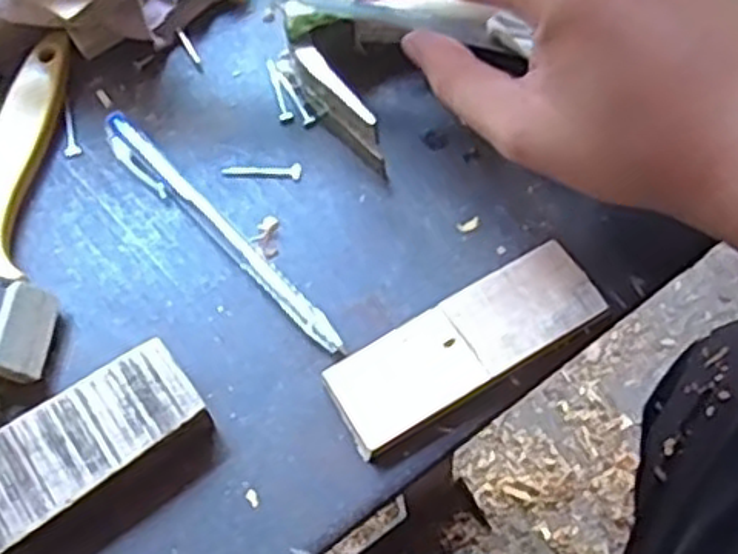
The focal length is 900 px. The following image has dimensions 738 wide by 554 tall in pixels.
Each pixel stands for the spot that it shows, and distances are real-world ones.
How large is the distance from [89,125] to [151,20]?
50 mm

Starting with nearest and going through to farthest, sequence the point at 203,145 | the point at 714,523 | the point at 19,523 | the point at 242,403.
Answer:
the point at 19,523 → the point at 242,403 → the point at 203,145 → the point at 714,523

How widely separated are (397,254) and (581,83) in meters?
0.097

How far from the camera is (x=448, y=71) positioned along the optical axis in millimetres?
314

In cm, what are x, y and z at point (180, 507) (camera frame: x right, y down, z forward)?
(-6.3, 7.7, 29.9)

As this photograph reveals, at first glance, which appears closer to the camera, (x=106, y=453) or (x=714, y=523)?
(x=106, y=453)

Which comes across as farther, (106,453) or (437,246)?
(437,246)

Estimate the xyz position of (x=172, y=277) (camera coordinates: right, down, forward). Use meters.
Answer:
(-0.073, 0.000, 0.333)

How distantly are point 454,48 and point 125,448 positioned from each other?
0.174 metres

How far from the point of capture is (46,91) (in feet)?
1.196

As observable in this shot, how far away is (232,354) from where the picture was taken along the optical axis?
0.320m

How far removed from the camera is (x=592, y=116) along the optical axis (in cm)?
26.9

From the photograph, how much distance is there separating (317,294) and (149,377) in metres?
0.067

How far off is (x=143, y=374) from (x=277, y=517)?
64 millimetres

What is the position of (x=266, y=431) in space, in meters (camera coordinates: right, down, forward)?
(-0.035, 0.053, 0.307)

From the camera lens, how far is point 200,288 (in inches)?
13.03

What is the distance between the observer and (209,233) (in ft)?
1.108

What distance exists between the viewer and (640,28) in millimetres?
255

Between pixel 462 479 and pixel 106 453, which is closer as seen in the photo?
pixel 106 453

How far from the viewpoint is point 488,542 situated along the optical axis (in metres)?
0.962

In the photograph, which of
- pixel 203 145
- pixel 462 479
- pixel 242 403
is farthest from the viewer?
pixel 462 479

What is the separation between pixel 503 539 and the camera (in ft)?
3.168

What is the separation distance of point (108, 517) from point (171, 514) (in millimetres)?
21
